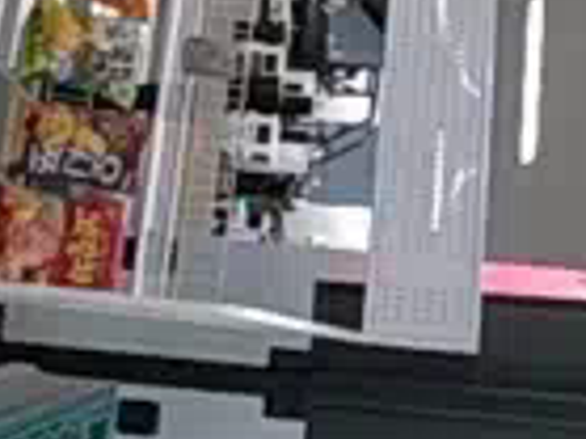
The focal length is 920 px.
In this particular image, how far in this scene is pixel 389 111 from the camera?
160.0 centimetres

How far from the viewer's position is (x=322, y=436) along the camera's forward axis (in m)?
1.568

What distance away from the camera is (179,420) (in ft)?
7.416

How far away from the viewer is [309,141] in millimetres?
6130

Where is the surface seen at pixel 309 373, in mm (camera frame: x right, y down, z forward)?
(26, 246, 1502)

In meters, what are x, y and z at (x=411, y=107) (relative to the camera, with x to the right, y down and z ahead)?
(0.206, -0.198, 1.598)

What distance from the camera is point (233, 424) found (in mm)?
2259

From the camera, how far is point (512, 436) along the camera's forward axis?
5.100 feet

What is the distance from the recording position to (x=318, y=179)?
6.133m

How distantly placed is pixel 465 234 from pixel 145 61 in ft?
2.106

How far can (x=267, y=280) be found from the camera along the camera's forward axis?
229.2 cm

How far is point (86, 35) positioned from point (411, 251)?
0.672 m

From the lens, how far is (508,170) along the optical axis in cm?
656.7

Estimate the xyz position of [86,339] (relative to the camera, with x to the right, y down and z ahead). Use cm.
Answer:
(-51.8, 29.7, 230.7)
